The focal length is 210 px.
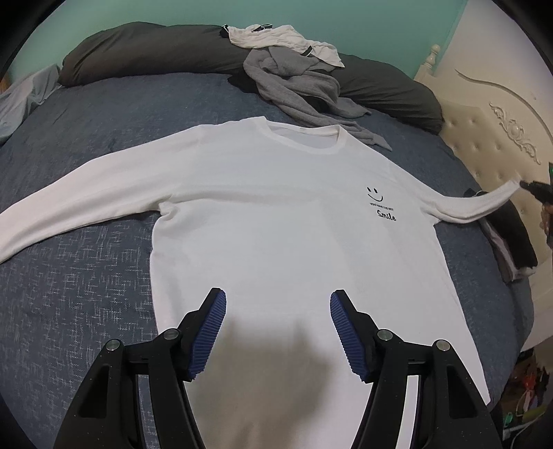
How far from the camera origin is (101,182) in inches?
7.97

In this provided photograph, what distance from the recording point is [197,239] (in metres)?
0.214

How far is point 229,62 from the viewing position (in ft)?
1.678

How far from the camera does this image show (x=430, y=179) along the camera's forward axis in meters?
0.527

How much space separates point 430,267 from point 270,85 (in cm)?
57.3

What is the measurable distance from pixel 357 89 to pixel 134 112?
2.539 feet

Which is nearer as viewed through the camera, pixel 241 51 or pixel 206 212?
pixel 206 212

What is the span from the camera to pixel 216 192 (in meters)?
0.247

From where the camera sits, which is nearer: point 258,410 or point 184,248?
point 258,410

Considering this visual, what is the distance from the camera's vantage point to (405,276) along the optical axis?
0.279 m

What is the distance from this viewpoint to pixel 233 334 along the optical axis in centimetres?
17.8

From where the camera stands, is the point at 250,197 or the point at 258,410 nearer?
the point at 258,410

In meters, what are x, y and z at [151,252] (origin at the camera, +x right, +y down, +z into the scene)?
(-0.135, 0.021, 0.196)

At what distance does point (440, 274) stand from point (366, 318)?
35.1cm

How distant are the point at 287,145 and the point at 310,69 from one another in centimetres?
41.0

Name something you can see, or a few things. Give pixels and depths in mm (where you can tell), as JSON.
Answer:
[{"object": "shirt", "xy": [277, 221], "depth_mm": 260}, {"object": "long pillow", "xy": [156, 52]}, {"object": "headboard", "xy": [484, 145]}]

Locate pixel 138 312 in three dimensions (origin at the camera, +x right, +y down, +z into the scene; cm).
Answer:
(-13.3, 7.6, 15.9)

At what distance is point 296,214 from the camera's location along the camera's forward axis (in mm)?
276
